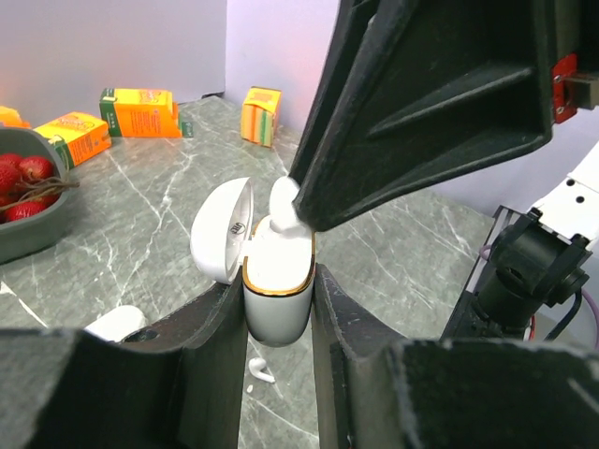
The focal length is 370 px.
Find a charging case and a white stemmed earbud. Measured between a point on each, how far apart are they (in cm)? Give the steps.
Charging case: pixel (275, 261), depth ≈ 11.7 cm
White stemmed earbud: pixel (256, 364), depth ≈ 37.0 cm
Difference in the image plane ≈ 13.3 cm
Depth difference = 37.0 − 11.7 = 25.3 cm
Distance = √(difference in the image plane² + depth difference²) = √(13.3² + 25.3²) = 28.6 cm
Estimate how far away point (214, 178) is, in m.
0.63
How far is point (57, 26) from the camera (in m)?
0.61
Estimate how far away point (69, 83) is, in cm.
67.5
